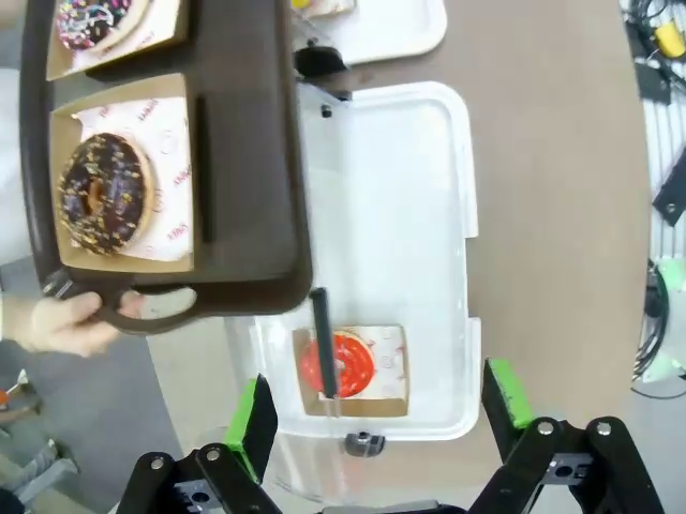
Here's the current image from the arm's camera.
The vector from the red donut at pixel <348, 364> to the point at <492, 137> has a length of 32.9 cm.
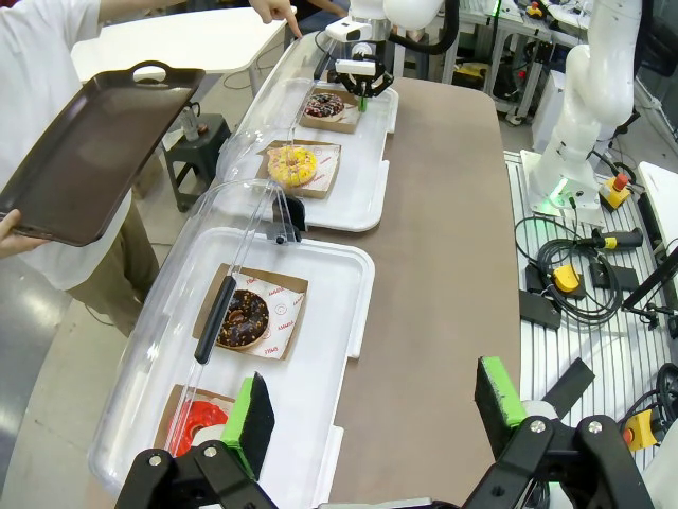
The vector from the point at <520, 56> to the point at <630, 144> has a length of 109.6 cm.
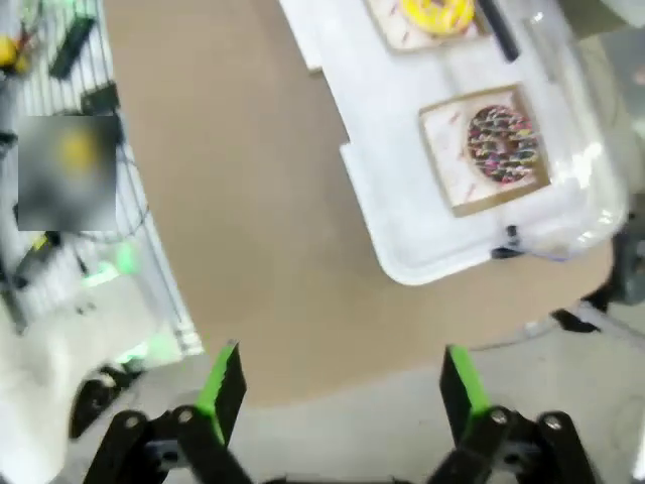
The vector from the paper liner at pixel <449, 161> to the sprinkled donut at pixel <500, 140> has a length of 6.7 cm.
